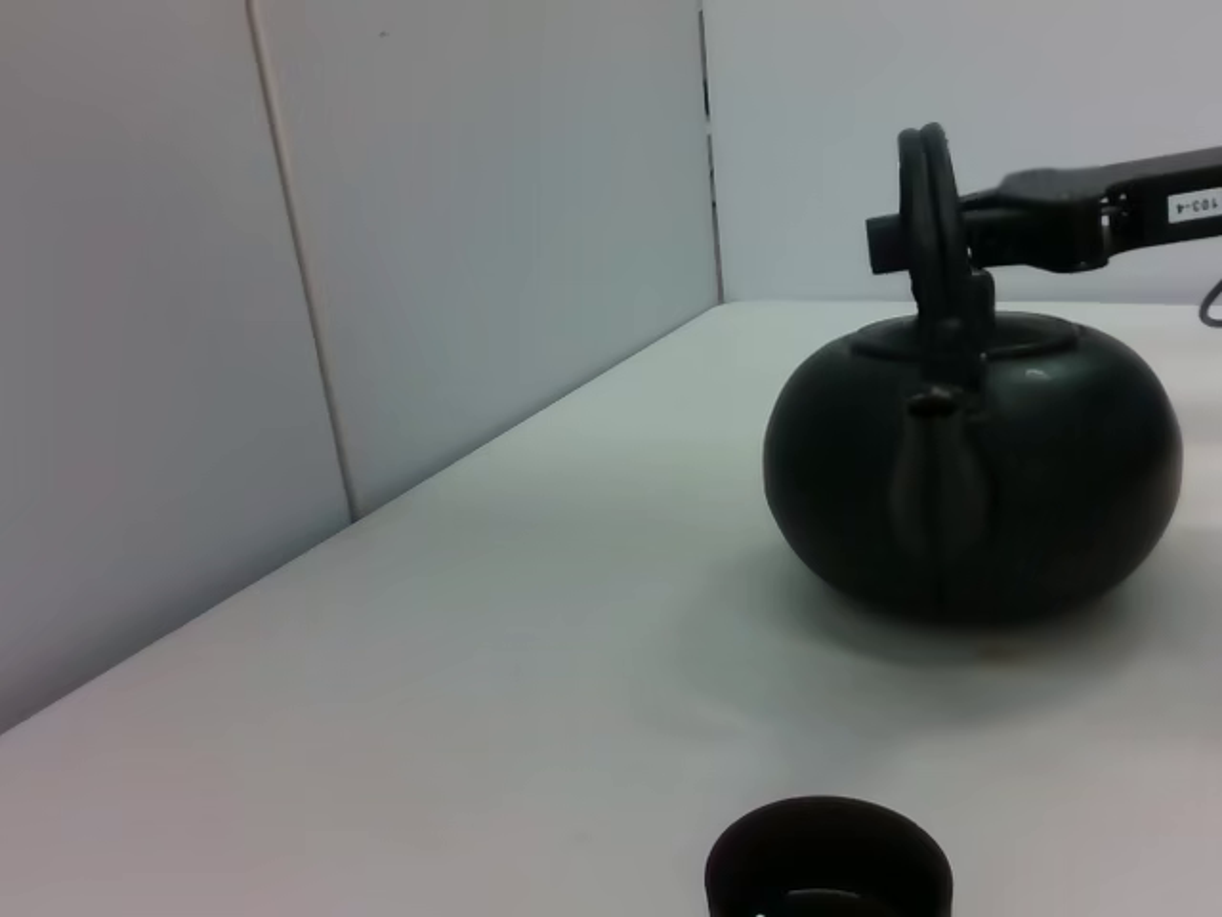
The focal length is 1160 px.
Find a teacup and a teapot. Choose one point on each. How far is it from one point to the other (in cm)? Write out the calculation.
Teacup: pixel (827, 875), depth ≈ 26.9 cm
Teapot: pixel (976, 461), depth ≈ 34.4 cm
Offset in the image plane ≈ 11.2 cm
Depth offset = 34.4 - 26.9 = 7.5 cm
Straight-line distance = √(offset in the image plane² + depth offset²) = √(11.2² + 7.5²) = 13.5 cm
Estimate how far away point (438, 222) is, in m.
0.57
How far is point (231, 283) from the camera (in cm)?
46.9
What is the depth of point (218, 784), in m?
0.36
